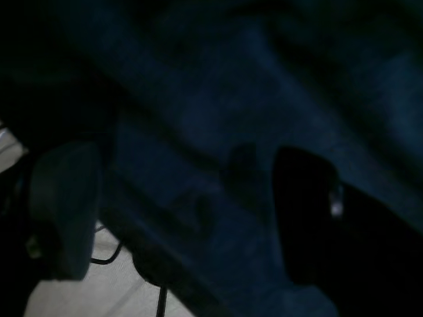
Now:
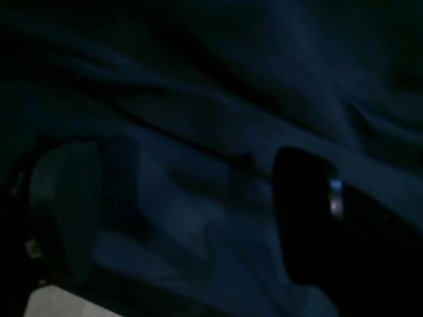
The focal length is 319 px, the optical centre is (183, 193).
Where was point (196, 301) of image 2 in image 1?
out of view
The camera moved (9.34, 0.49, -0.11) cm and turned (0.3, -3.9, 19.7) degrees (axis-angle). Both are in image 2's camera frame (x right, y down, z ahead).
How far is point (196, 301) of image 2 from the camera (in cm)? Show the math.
Match in image 1: out of view, so can't triangulate
Estimated depth ≈ 16.3 cm
